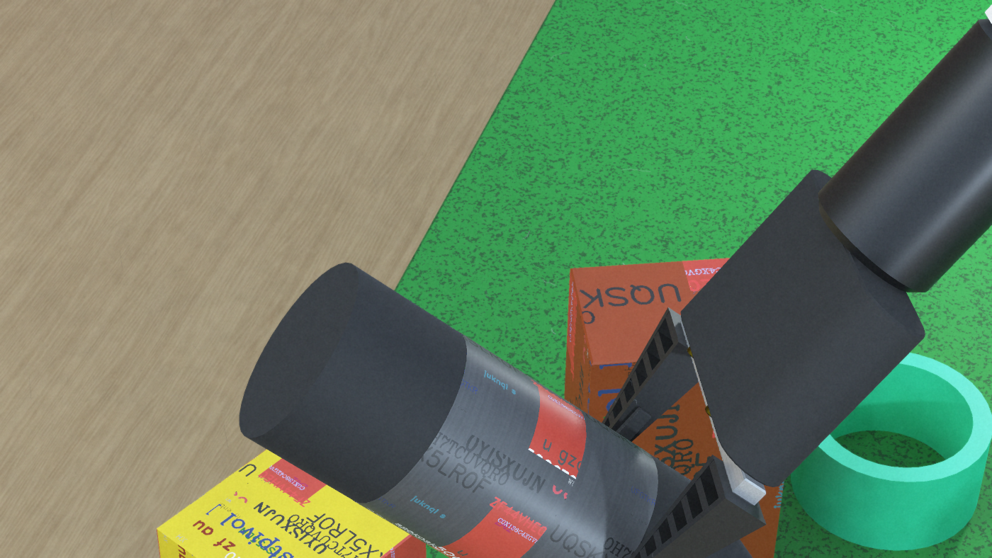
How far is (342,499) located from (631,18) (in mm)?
689

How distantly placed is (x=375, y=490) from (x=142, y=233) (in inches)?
71.26

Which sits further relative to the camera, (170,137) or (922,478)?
(170,137)

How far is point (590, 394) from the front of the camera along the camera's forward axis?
95.9 centimetres

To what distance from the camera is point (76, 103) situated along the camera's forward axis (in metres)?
2.606

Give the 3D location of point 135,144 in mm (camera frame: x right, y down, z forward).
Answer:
(-415, -154, 2544)

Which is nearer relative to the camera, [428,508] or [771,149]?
[428,508]

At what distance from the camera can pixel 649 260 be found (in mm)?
1264

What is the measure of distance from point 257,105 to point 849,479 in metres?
1.627

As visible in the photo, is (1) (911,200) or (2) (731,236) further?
(2) (731,236)

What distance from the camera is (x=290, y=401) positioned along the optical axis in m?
0.634

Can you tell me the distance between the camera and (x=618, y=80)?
4.600 ft

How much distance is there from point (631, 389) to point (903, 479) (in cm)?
38.0

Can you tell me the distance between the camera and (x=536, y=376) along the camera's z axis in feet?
3.899

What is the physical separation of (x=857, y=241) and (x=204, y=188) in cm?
190.3

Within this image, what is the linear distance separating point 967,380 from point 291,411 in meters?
0.573

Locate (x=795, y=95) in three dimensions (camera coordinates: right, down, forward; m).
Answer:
(0.188, -0.116, 1.392)

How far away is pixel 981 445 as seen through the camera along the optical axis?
42.64 inches

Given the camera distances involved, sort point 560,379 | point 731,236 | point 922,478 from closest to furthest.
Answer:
point 922,478 → point 560,379 → point 731,236

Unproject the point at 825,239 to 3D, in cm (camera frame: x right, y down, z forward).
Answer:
(9.7, -1.2, 65.0)

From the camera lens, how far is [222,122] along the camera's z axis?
8.465 feet

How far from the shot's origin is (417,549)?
0.830m

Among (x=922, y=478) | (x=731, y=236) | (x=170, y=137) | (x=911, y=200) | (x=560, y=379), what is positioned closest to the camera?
(x=911, y=200)
